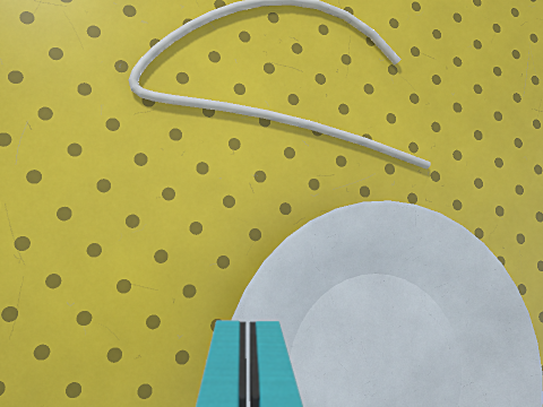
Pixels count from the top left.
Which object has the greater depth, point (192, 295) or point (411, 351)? point (411, 351)
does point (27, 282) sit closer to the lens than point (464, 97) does yes
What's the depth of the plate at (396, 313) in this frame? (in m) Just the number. 0.273
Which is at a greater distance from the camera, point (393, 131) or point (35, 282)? point (393, 131)
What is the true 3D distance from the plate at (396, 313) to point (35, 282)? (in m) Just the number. 0.232
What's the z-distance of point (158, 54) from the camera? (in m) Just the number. 0.248
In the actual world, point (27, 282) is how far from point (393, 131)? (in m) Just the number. 0.266
